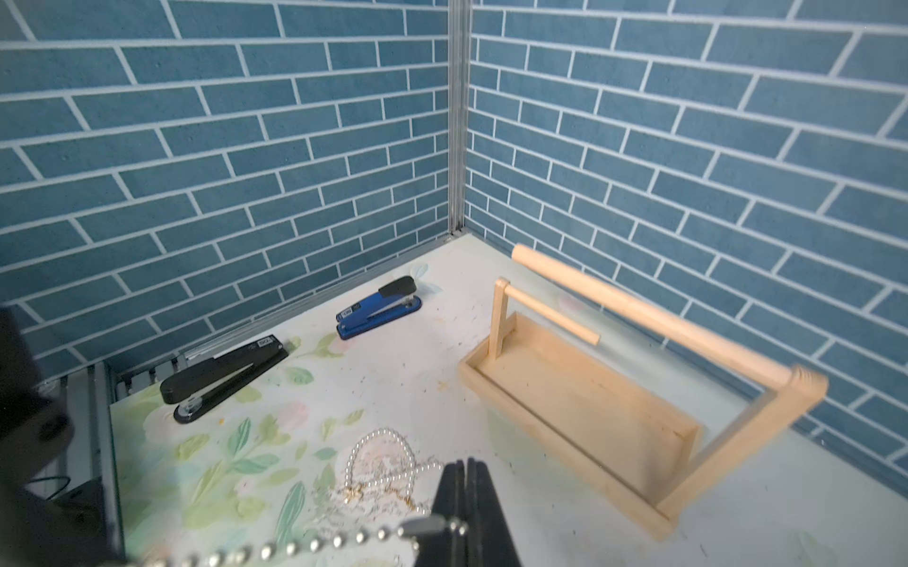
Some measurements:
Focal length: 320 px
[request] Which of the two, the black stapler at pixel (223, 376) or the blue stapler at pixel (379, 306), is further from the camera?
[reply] The blue stapler
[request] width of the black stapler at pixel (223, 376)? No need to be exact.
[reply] 0.06 m
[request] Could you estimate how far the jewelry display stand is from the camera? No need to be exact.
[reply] 0.50 m
